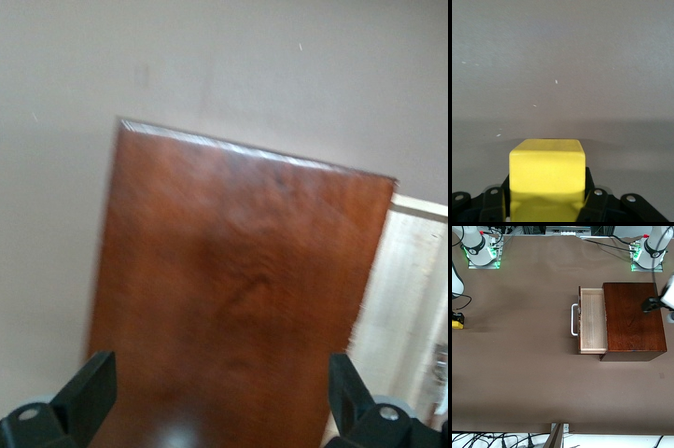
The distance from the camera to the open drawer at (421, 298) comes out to 417 millimeters.
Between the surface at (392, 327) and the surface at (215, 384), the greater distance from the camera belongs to the surface at (392, 327).
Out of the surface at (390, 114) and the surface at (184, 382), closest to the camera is the surface at (184, 382).
